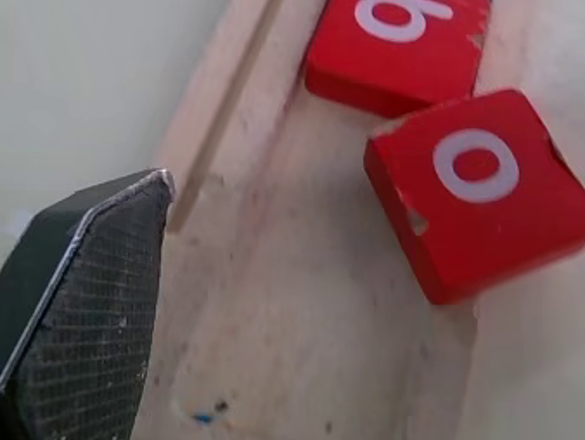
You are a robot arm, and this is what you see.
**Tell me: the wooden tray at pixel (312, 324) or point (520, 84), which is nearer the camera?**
the wooden tray at pixel (312, 324)

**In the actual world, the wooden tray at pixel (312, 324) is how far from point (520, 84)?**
6.5 centimeters

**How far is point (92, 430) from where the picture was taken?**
7.4 centimeters

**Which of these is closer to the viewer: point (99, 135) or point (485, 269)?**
point (485, 269)

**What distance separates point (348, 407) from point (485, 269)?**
2.9 centimeters

